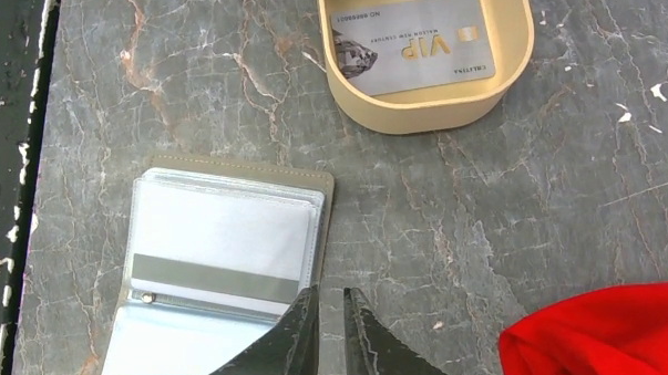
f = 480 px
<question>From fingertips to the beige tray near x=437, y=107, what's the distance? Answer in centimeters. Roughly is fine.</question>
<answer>12 centimeters</answer>
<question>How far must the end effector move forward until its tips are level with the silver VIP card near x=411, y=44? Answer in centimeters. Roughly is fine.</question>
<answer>17 centimeters</answer>
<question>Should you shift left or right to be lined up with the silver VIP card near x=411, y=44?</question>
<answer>right</answer>
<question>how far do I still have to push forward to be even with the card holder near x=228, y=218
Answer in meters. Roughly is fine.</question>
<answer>0.08 meters</answer>
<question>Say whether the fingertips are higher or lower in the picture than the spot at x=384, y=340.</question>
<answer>higher</answer>
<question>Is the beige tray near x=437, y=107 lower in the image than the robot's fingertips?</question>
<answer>no</answer>
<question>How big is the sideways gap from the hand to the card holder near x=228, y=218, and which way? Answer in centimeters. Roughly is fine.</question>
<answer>5 centimeters left</answer>
